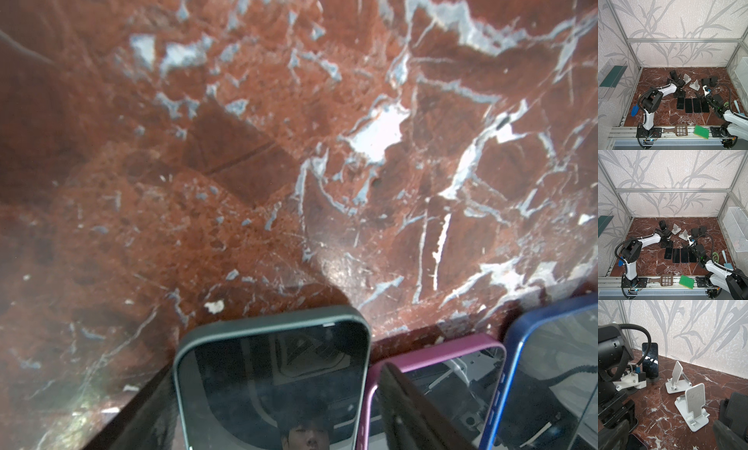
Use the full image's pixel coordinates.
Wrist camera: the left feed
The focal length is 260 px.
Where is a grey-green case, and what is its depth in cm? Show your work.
Pixel: (269, 400)
Edge pixels: (174, 385), (363, 385)
Span in pixels = 363 - 174 = 189 px
True span ≈ 7.2 cm
Depth = focal length × true span / span in pixels = 260 × 7.2 / 189 = 9.9 cm
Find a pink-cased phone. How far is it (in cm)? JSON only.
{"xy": [442, 357], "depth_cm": 11.1}
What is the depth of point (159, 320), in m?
0.09
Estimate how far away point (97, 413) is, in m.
0.09
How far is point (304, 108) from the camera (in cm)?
7.8
